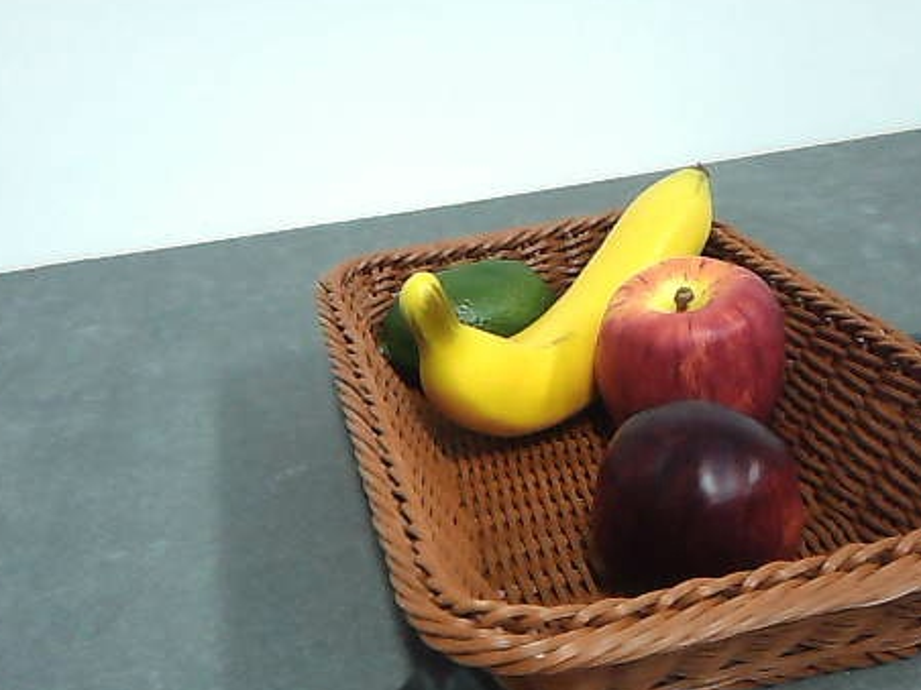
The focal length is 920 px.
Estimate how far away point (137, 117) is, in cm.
65.2
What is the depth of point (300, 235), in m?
0.70
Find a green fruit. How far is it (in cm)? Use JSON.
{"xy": [479, 296], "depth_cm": 40.8}
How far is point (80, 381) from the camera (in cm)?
51.0
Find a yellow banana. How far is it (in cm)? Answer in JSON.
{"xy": [559, 322], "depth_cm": 38.6}
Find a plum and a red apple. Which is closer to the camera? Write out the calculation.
Plum: pixel (697, 495), depth ≈ 26.1 cm
Red apple: pixel (689, 334), depth ≈ 32.4 cm
Depths: 26.1 < 32.4
Closer: plum
